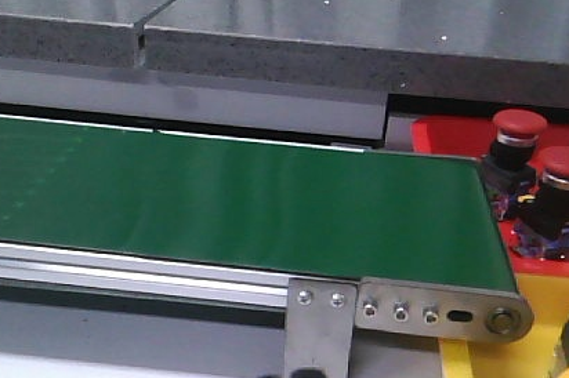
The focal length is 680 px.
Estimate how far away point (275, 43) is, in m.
0.59
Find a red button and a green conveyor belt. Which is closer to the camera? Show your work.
Red button: pixel (514, 122), depth ≈ 48.5 cm
Green conveyor belt: pixel (225, 202), depth ≈ 37.8 cm
Depths: 37.8 < 48.5
Answer: green conveyor belt
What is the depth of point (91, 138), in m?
0.44
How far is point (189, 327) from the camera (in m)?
0.39
